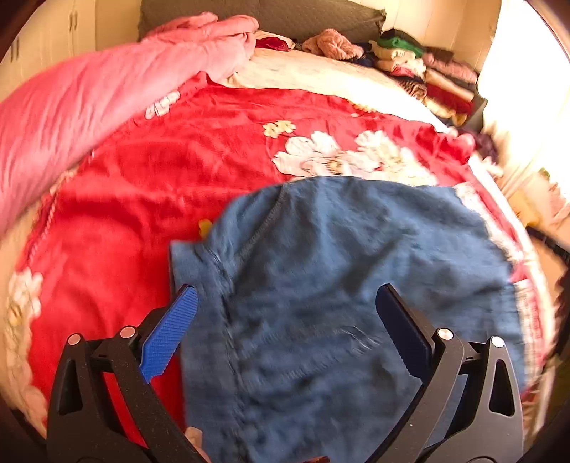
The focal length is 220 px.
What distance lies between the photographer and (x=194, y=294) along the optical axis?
10.5 centimetres

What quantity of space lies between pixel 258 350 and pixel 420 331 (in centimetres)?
10.0

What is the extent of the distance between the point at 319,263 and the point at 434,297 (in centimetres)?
12.2

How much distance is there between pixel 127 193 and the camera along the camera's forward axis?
18.9 centimetres

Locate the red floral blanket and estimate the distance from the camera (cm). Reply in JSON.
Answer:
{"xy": [171, 171], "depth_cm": 21.7}

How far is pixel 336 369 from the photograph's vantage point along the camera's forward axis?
12.6 centimetres

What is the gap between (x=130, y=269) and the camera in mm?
160

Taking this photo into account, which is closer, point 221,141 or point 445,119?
point 221,141

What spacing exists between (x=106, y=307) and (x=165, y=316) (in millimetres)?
109

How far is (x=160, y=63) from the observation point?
0.306 meters

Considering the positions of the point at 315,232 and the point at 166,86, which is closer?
the point at 315,232

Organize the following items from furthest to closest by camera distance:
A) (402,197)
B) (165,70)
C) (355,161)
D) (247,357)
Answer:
1. (165,70)
2. (355,161)
3. (402,197)
4. (247,357)

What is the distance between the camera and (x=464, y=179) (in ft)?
1.148

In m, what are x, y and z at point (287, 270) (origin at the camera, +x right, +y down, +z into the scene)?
(0.003, 0.032, 0.163)

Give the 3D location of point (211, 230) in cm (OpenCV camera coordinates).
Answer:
(-5.7, 0.2, 16.5)

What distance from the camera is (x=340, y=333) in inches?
5.50

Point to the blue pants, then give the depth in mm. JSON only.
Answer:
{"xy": [338, 285], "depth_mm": 161}

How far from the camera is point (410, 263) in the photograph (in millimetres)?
187

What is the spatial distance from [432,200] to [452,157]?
1.005 ft
